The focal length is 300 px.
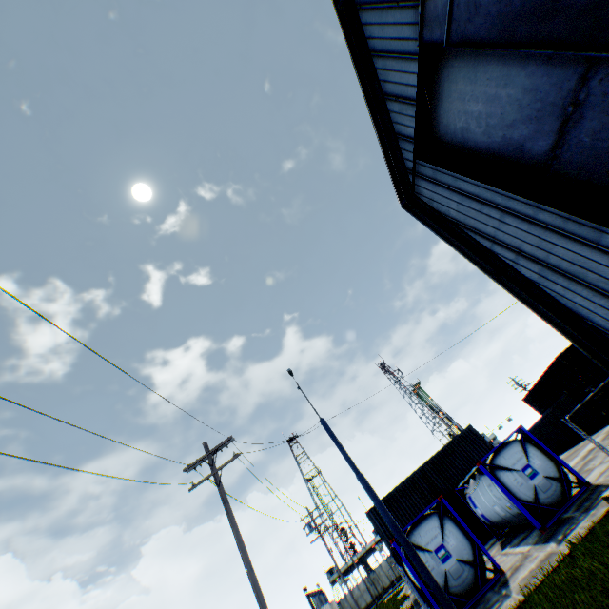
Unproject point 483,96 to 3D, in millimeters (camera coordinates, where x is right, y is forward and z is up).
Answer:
(5375, 9125, 6231)

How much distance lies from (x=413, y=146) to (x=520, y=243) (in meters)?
5.29

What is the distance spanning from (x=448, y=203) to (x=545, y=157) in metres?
3.42

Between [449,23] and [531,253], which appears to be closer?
[449,23]

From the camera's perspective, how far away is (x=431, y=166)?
1155 centimetres

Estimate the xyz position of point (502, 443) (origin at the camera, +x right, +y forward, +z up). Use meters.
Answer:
(9.40, 14.42, -6.60)

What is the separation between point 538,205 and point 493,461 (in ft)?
37.6

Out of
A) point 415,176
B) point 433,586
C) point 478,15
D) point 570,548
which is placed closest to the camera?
point 478,15

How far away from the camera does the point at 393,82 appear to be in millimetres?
10961

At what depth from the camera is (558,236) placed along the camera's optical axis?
899 centimetres

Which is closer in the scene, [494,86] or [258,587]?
[494,86]

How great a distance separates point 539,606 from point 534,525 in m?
8.30

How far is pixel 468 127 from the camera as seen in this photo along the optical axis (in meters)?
10.0

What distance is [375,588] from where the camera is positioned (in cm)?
4975

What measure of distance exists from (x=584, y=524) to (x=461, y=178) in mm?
11748

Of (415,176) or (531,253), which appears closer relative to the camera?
(531,253)

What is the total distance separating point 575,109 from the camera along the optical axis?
7.52m

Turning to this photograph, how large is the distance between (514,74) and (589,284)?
6.26 metres

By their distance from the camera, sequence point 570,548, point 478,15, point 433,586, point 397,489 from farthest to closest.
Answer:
point 397,489 → point 433,586 → point 570,548 → point 478,15

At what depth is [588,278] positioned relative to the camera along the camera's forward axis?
8898 millimetres

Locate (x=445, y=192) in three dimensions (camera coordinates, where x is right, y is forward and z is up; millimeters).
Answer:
(5402, 11641, 4274)

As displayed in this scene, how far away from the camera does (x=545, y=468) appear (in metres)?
13.3

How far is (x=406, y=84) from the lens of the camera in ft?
34.6
